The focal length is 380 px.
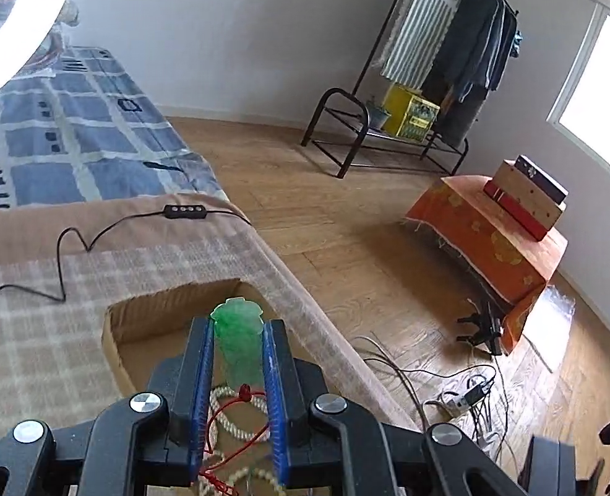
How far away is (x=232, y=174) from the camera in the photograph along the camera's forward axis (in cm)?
146.8

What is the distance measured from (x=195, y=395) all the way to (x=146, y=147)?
2.480 ft

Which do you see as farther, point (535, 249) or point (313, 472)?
point (535, 249)

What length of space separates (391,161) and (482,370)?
1697 millimetres

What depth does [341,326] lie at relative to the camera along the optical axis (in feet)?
3.476

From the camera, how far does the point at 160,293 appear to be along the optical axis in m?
0.357

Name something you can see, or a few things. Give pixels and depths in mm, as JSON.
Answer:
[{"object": "green pendant", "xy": [237, 345], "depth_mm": 114}, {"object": "box", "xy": [135, 338], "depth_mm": 362}]

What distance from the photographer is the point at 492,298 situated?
152.8 cm

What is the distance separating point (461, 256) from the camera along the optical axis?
1605 mm

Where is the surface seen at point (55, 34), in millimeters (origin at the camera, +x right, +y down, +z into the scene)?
(-625, -563, 724)

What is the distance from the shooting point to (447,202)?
1.611m

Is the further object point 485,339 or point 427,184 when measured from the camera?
point 427,184

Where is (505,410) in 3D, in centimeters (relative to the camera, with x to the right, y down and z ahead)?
(69.9, 53.8, 107.8)

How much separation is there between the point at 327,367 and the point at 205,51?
1585 mm

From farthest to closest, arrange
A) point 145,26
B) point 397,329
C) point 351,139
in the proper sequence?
point 351,139, point 145,26, point 397,329

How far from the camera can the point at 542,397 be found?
124.1 cm

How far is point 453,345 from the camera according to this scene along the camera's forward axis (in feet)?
4.033

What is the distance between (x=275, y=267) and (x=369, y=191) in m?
1.464
